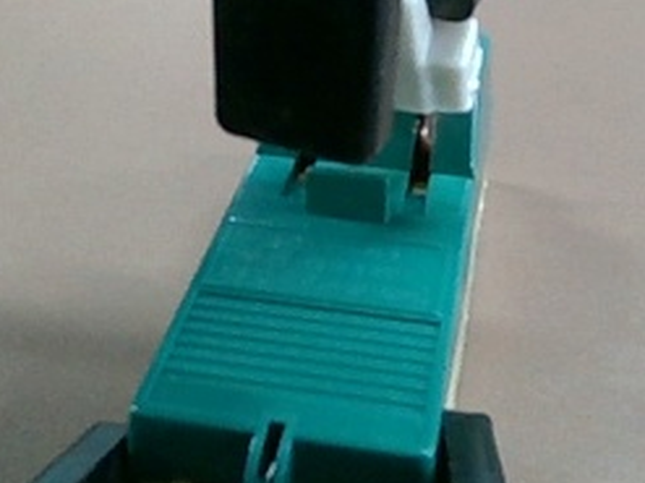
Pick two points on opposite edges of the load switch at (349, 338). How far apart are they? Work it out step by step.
True span ≈ 4.3 cm
Opposite edges: (175, 317), (457, 352)
Span in the image = √((457 - 175)² + (352 - 317)²) = 284 px
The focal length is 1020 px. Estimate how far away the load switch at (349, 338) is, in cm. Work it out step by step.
Distance = focal length · true span / span in the image = 1020 · 4.3 / 284 = 15.4 cm
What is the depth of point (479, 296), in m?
0.211
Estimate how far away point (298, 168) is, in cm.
19.3
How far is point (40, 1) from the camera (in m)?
0.343
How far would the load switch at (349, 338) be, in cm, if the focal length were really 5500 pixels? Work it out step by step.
Distance = focal length · true span / span in the image = 5500 · 4.3 / 284 = 83.3 cm
